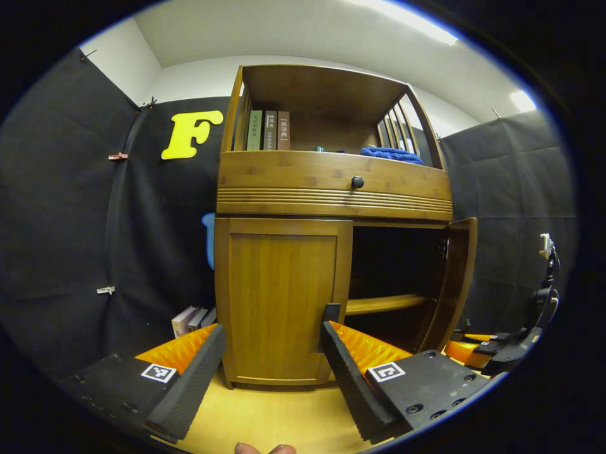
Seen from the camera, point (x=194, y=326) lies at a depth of 50 centimeters.
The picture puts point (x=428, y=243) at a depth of 51 centimeters.
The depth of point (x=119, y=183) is 65 centimeters.
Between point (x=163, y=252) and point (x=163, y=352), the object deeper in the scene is point (x=163, y=252).
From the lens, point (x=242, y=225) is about 39 centimeters away.
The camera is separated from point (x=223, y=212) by 39 centimeters.
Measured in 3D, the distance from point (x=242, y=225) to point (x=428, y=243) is 51 centimeters.
